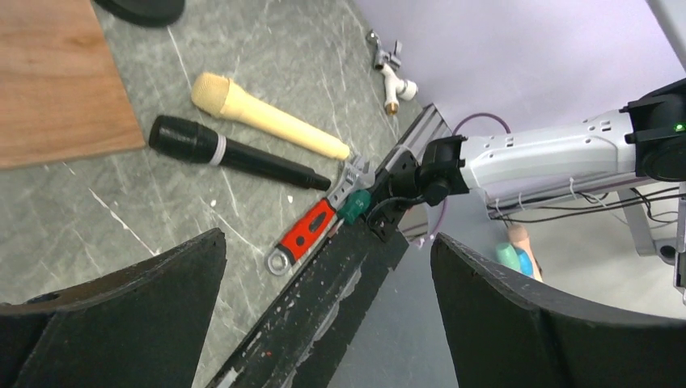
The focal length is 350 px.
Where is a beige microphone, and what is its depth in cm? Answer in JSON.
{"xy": [220, 97], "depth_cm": 39.4}
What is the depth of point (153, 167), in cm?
36.7
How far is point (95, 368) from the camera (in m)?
0.071
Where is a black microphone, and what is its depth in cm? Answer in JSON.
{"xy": [182, 139], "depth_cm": 35.8}
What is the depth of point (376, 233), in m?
0.556
